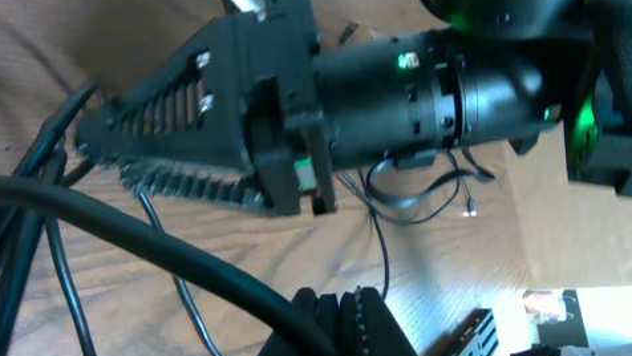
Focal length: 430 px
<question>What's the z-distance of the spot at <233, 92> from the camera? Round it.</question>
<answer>15 centimeters.</answer>
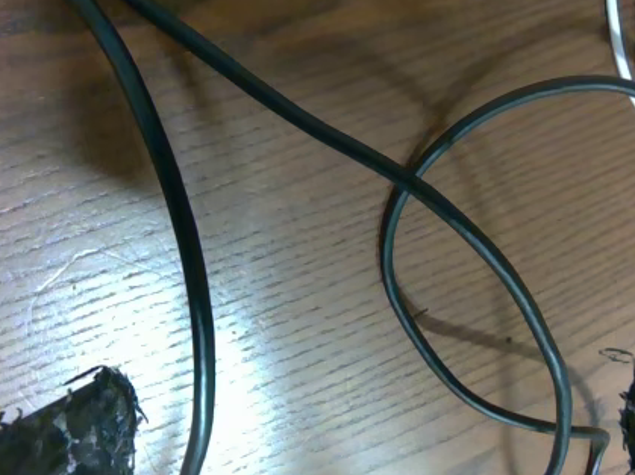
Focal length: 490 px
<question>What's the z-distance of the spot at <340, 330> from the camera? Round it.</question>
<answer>17 centimeters.</answer>
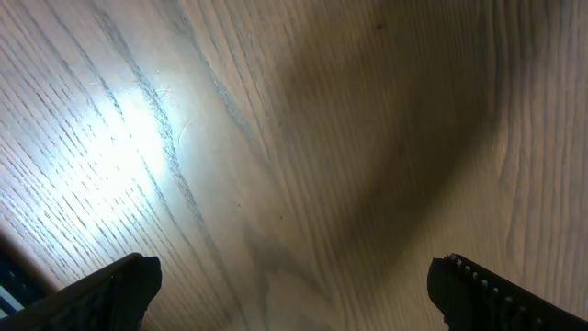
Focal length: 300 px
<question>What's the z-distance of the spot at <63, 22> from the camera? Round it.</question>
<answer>18 centimeters.</answer>
